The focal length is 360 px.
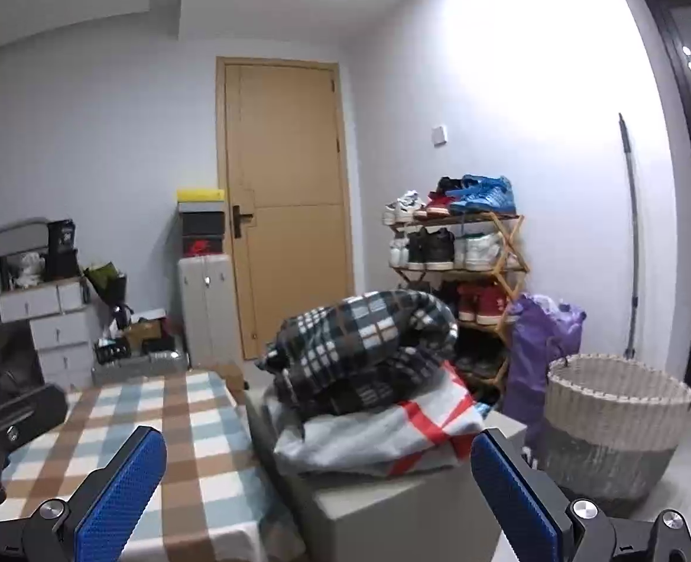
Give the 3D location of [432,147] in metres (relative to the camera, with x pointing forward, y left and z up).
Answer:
(1.838, -0.471, 0.728)

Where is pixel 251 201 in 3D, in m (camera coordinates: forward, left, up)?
(2.283, 0.603, 0.527)

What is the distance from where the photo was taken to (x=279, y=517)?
41.3cm

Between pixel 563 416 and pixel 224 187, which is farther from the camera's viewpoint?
pixel 224 187

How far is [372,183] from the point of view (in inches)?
94.14

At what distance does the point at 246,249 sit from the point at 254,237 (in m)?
0.096

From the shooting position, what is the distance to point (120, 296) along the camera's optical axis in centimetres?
176.4

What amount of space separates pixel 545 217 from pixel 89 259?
7.911ft

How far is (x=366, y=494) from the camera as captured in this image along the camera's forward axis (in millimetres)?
371

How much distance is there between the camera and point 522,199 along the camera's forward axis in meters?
1.361

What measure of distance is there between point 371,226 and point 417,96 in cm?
94.6

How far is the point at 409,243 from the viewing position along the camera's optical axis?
1.626 meters

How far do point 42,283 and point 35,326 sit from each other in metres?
0.228

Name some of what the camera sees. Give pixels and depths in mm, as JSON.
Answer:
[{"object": "grey cube-shaped stool", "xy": [405, 535], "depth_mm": 386}]

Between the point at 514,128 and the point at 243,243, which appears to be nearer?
the point at 514,128

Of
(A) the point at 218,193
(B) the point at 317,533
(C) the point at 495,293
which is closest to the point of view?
(B) the point at 317,533

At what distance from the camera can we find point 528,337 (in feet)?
3.582

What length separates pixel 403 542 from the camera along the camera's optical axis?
38.7 centimetres
